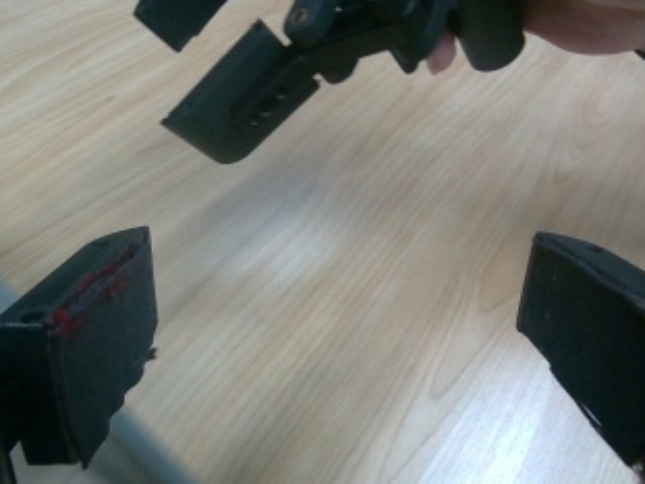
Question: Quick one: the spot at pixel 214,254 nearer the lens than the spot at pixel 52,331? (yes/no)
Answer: No

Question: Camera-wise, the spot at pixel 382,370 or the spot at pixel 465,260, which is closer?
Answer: The spot at pixel 382,370

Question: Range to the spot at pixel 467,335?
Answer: 24 cm

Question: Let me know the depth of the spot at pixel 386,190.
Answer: 29 cm

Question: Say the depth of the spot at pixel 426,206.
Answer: 29 cm

